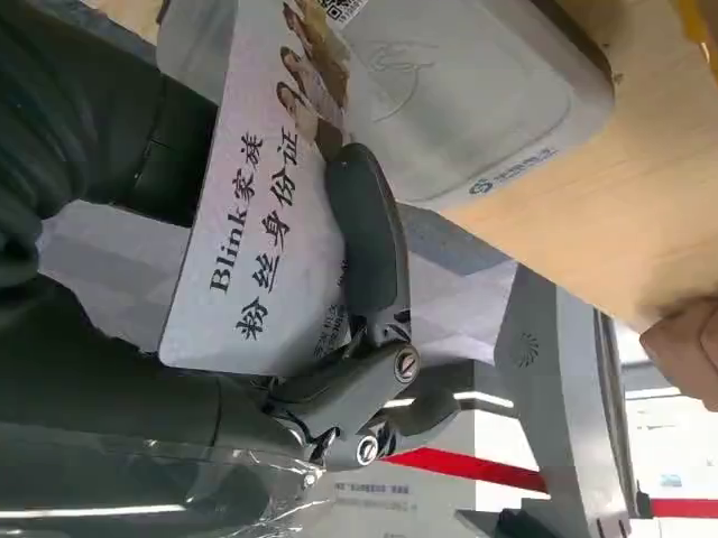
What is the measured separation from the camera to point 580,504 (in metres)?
1.09

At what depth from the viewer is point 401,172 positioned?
17.4cm

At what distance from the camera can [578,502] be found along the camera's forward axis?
1091mm

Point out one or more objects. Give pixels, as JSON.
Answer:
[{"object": "wooden desk", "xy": [619, 224]}, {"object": "white sensor", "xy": [461, 102]}, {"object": "card", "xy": [259, 212]}]

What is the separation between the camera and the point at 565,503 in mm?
1105
